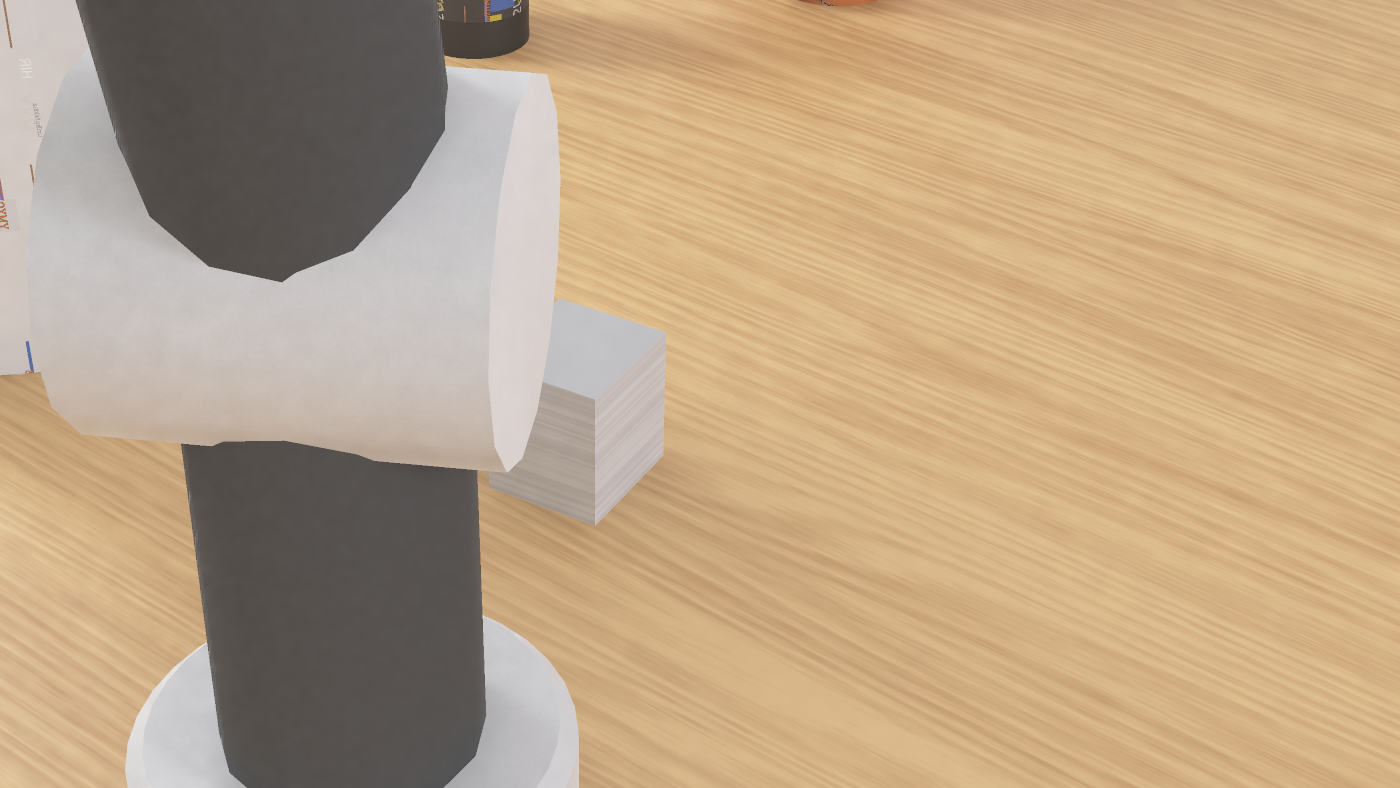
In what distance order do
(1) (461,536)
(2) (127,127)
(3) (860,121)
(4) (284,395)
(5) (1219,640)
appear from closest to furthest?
(2) (127,127) → (4) (284,395) → (1) (461,536) → (5) (1219,640) → (3) (860,121)

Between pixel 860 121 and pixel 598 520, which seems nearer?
pixel 598 520

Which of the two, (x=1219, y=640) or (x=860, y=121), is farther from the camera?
(x=860, y=121)

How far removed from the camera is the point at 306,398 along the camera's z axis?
0.374m

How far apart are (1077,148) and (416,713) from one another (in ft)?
1.378

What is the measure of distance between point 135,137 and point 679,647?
0.237 m

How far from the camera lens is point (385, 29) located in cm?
33.5

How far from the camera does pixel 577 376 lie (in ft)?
1.864

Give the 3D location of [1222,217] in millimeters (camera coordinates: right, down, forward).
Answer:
(179, -60, 735)

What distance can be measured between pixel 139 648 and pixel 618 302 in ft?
0.670

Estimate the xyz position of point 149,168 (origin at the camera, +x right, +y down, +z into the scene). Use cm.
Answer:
(-9.0, -3.7, 35.3)

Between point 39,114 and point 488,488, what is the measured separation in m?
0.160

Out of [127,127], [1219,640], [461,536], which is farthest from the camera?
[1219,640]

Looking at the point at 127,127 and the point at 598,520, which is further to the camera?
the point at 598,520

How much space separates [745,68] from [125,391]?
0.475 m

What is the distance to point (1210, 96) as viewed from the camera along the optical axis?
0.812m

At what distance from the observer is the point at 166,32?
12.69 inches

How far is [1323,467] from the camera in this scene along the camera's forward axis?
615 mm

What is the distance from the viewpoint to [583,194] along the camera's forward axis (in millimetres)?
735

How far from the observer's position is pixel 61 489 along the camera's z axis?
0.589m

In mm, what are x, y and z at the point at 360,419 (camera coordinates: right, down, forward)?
(-59, 4, 376)

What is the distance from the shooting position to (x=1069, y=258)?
2.326 feet

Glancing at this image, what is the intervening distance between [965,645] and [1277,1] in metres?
0.444
